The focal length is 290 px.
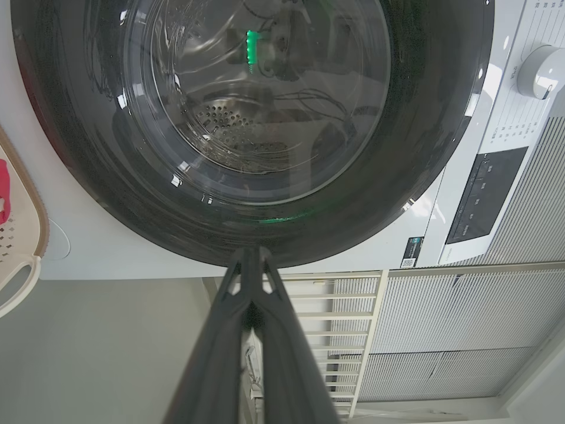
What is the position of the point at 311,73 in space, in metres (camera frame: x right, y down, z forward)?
(0.035, -0.164, 0.339)

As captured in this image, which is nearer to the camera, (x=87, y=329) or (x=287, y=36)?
(x=287, y=36)

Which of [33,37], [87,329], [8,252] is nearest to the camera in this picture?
[33,37]

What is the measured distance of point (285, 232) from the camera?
39.3 centimetres

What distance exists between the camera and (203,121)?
1.190 ft

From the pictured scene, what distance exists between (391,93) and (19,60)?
0.395 meters

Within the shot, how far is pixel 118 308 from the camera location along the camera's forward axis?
767mm

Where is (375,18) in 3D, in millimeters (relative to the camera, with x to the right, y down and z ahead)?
(95, -197, 290)

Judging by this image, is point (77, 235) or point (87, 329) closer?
point (77, 235)

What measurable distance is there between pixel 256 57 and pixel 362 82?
0.126 metres

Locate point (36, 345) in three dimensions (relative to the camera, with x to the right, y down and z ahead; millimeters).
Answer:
(-458, 250, 492)

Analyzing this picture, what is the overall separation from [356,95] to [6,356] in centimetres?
67.1

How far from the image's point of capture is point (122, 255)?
442 millimetres

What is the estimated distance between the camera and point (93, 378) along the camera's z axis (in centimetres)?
64.7

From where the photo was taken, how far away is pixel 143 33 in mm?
295

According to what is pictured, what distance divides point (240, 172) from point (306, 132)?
0.103 m

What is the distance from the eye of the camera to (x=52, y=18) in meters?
0.237

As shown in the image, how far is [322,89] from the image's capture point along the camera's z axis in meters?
0.345

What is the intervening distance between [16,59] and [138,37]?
0.138m

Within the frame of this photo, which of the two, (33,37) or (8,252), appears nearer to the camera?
(33,37)

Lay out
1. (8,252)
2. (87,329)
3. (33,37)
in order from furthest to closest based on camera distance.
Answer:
(87,329) > (8,252) > (33,37)

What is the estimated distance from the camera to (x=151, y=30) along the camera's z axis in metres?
0.296

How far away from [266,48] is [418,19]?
0.512 ft
